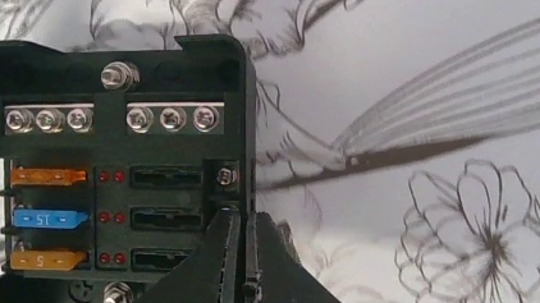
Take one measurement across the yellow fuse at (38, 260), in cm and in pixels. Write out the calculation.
Real span ≈ 2.2 cm
Endpoints: (10, 260), (83, 260)
Span in the image = 83 − 10 = 73 px
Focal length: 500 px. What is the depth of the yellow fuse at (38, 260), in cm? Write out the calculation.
Distance = focal length × real span / span in the image = 500 × 2.2 / 73 = 15.1 cm
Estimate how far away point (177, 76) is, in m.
0.16
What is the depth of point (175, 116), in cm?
14.6
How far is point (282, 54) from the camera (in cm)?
17.1
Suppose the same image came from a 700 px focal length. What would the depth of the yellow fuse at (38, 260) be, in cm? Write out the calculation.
Distance = focal length × real span / span in the image = 700 × 2.2 / 73 = 21.1 cm
